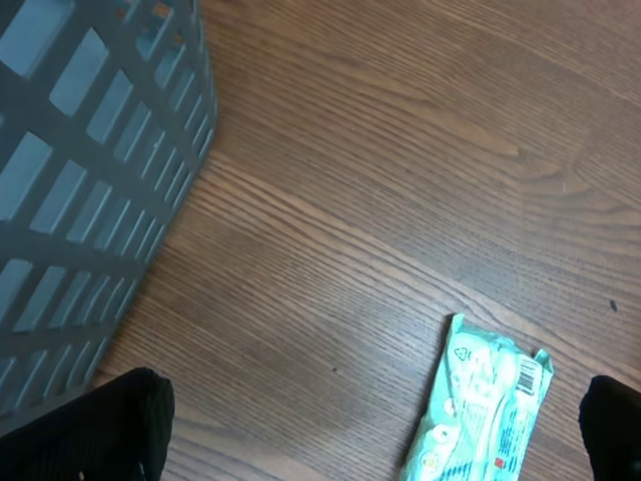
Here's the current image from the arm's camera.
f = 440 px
Aligning the claw with the grey basket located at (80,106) in the gripper's own frame takes 0.095 m to the left and 0.050 m up.
Relative to my fingers, the small teal packet is on my right.
Only counting the approach direction, the grey basket is forward of the fingertip plane by 0.075 m.
Ignoring sideways offset, the small teal packet is ahead of the fingertips along the approach axis by 0.148 m.
